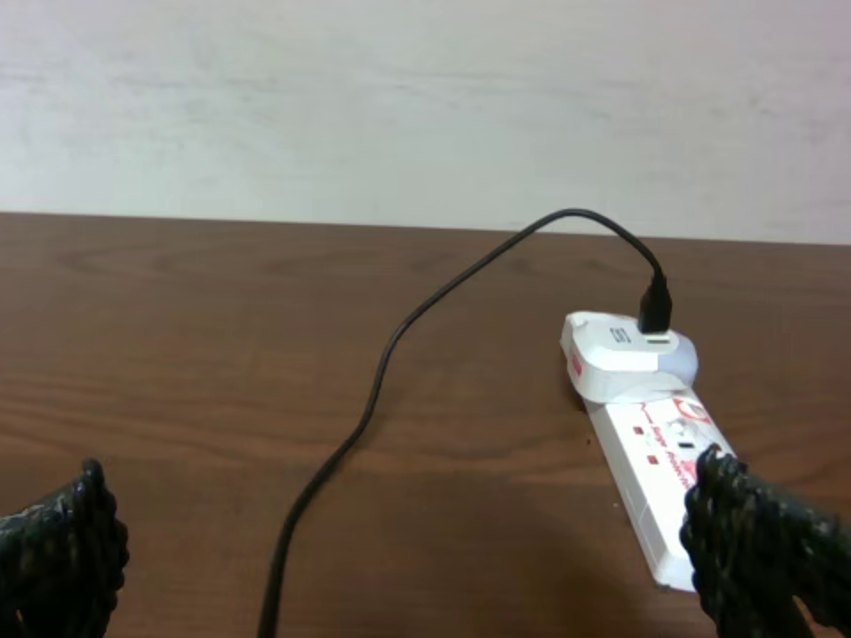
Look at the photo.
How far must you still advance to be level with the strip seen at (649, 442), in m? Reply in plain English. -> The approach depth from the fingertips to the strip seen at (649, 442) is about 0.178 meters.
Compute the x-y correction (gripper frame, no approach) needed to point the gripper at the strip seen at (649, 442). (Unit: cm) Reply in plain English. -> The sideways and vertical offset from the gripper's axis to the strip seen at (649, 442) is 13.6 centimeters right and 11.6 centimeters down.
